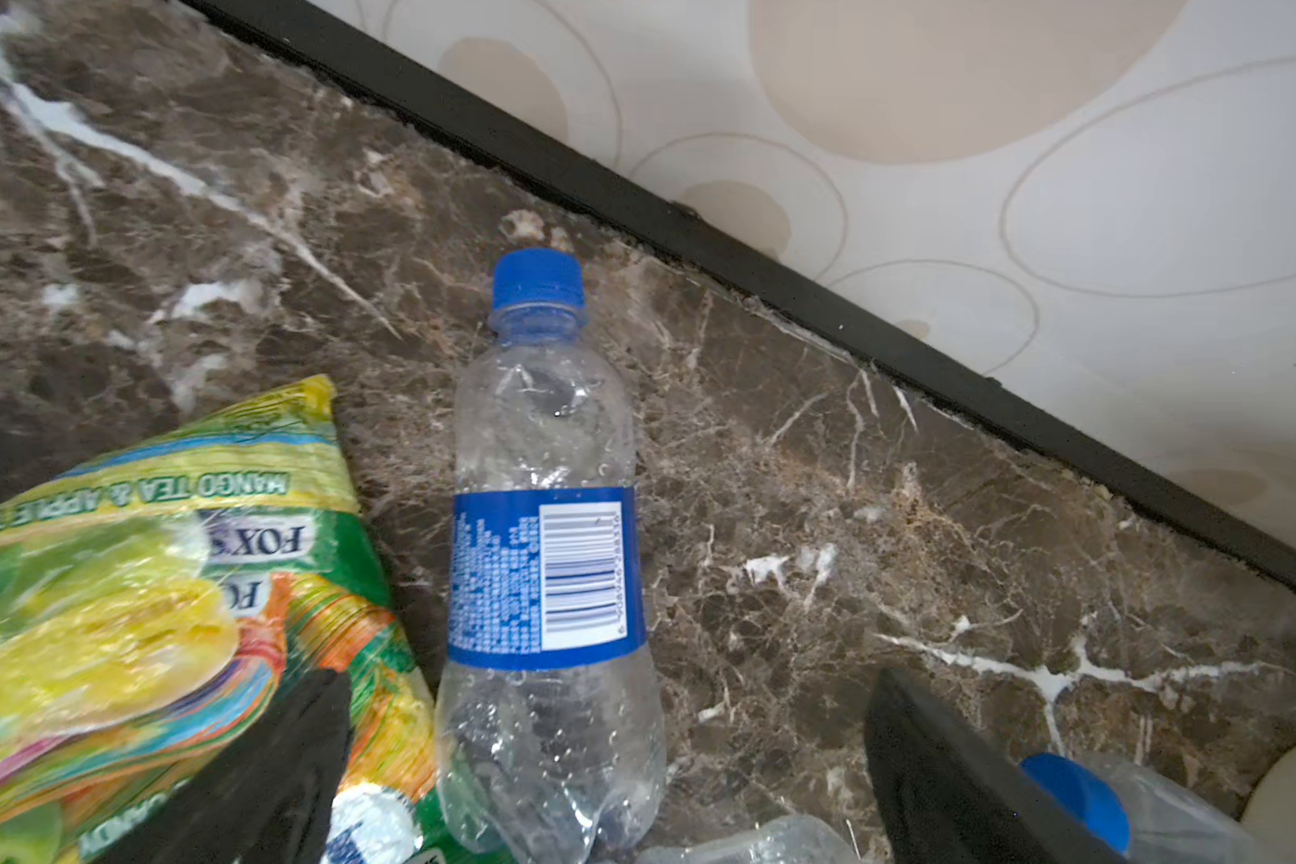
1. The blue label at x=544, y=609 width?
5.2 centimetres
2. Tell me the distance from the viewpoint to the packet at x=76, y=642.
12.8 centimetres
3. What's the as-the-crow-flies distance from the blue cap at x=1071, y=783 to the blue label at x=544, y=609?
22.4 centimetres
